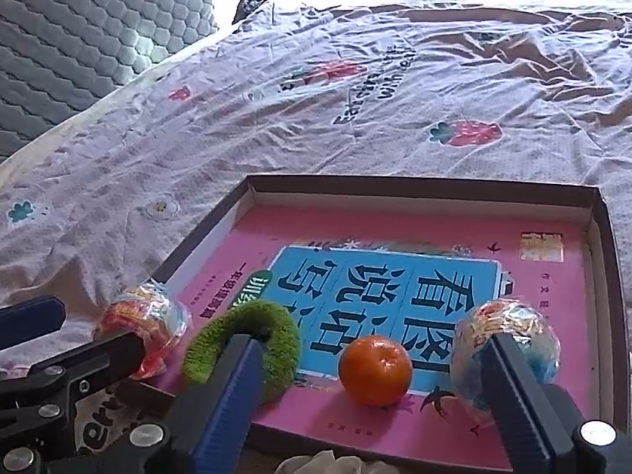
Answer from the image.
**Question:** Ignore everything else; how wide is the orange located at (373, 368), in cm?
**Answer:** Roughly 3.8 centimeters.

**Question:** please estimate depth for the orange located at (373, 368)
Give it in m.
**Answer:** Roughly 0.224 meters.

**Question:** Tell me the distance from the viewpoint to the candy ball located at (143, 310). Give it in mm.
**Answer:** Roughly 248 millimeters.

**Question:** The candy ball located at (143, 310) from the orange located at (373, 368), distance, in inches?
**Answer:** Roughly 5.5 inches.

